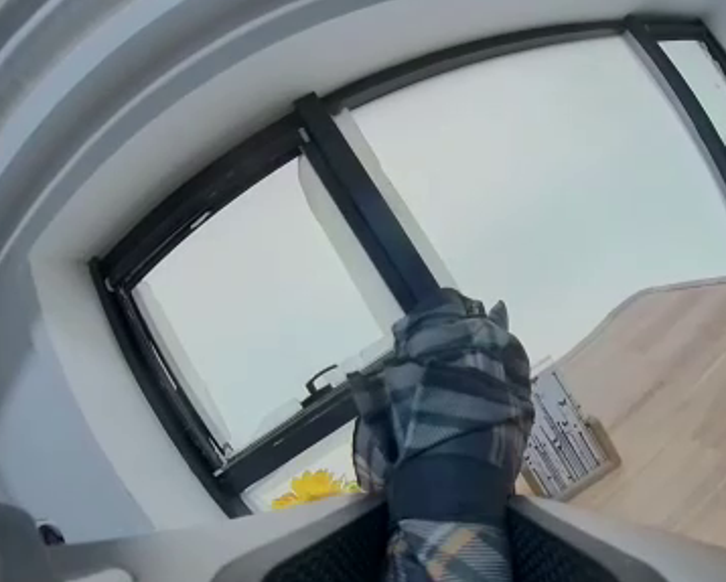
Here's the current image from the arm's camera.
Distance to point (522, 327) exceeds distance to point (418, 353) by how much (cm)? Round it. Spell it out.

Eighty-one centimetres.

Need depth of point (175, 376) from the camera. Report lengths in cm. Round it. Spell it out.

Ninety-nine centimetres.

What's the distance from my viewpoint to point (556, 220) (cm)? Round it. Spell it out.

Ninety-four centimetres.

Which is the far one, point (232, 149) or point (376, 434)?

Point (232, 149).

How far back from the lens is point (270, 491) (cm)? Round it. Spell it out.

Ninety centimetres.

